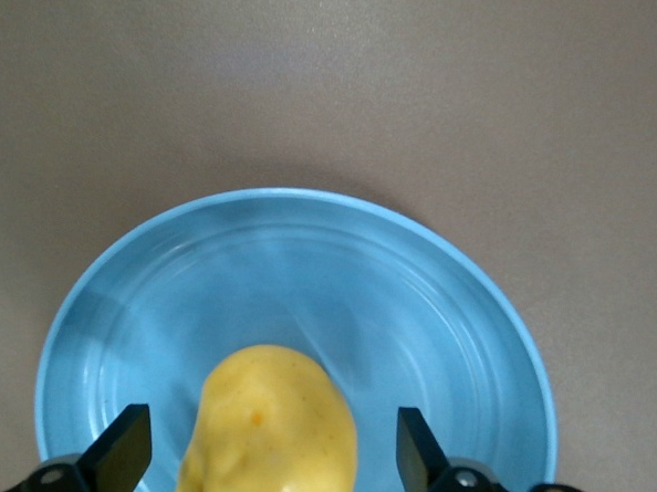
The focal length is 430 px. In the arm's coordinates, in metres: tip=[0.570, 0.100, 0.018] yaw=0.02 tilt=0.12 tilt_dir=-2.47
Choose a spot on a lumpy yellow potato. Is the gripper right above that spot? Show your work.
Lumpy yellow potato: pixel (270, 459)
Going straight down, the gripper lands at: (277, 417)
Offset right in the image ≈ 0.003 m
Offset up in the image ≈ 0.006 m (as if seen from straight overhead; perspective puts the point's pixel below the landing spot)
Image right, in the arm's axes = (cos(yaw), sin(yaw)) = (cos(0.02), sin(0.02)) = (1.000, 0.020)
Image up, in the arm's axes = (-sin(yaw), cos(yaw)) = (-0.020, 1.000)
Move = offset right × image right + offset up × image up = 0.003 × (1.000, 0.020) + 0.006 × (-0.020, 1.000) = (0.003, 0.006) m
Target = tip + move = (0.570, 0.100) + (0.003, 0.006) = (0.573, 0.106) m
Distance to move = √(0.003² + 0.006²) = 0.007 m
Lined up (within 0.02 m)? 0.007 < 0.02, so yes
